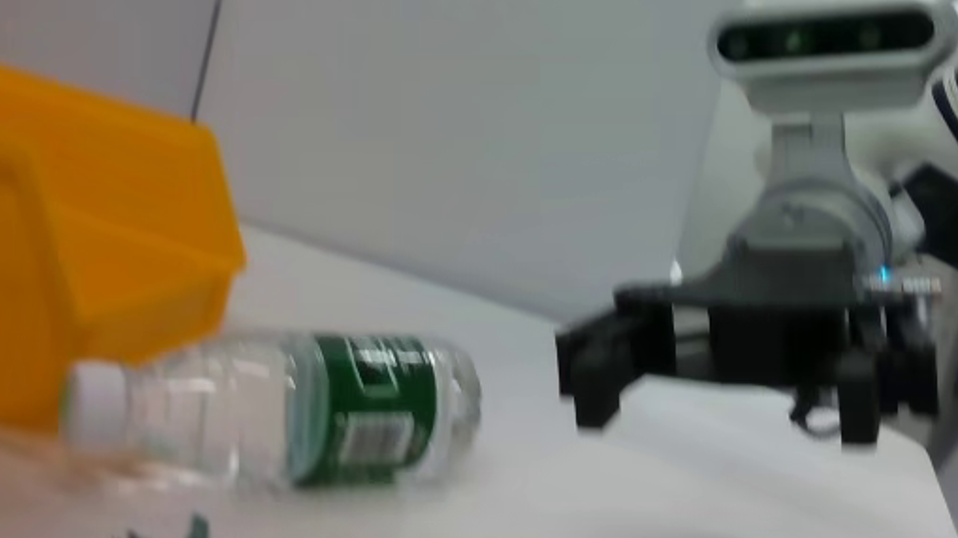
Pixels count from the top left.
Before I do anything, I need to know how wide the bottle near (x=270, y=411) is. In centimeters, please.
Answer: Approx. 6.2 centimeters
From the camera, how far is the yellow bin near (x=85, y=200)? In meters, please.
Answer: Approx. 0.592 meters
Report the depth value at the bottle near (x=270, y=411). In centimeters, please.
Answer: Approx. 47.4 centimeters
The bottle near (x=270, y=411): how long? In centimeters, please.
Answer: Approx. 17.7 centimeters
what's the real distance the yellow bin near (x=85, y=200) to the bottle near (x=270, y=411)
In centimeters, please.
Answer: Approx. 18.6 centimeters
